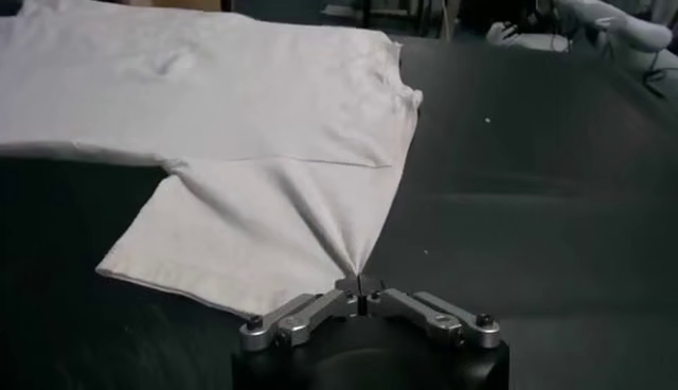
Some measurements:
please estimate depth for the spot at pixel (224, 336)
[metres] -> 0.214 m
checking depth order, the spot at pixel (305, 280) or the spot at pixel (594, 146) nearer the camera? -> The spot at pixel (305, 280)
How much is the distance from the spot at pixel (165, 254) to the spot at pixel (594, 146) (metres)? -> 0.438 m
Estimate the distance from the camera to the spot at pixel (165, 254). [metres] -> 0.252 m
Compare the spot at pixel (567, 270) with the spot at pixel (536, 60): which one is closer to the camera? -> The spot at pixel (567, 270)
